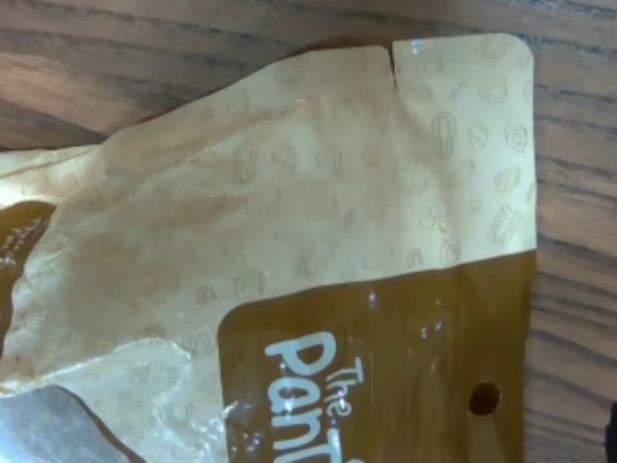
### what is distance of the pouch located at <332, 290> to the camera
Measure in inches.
4.8 in

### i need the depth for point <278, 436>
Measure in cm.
13.0 cm

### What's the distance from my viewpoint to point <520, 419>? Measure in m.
0.150 m

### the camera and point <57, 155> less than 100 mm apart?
nope

